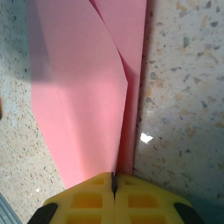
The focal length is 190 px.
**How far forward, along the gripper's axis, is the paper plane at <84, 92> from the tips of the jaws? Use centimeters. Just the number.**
2.1

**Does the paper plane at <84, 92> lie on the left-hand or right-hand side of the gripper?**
left

